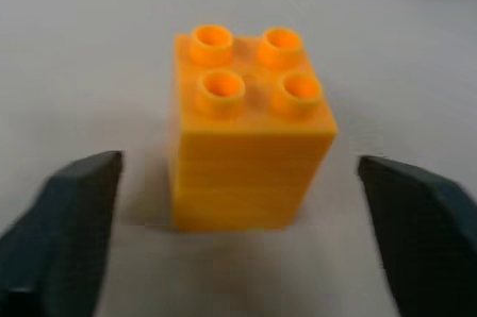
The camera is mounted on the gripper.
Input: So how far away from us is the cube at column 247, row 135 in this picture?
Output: Around 9 centimetres.
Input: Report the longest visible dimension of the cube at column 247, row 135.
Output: Around 5 centimetres.
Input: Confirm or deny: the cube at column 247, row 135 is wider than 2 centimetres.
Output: Yes.
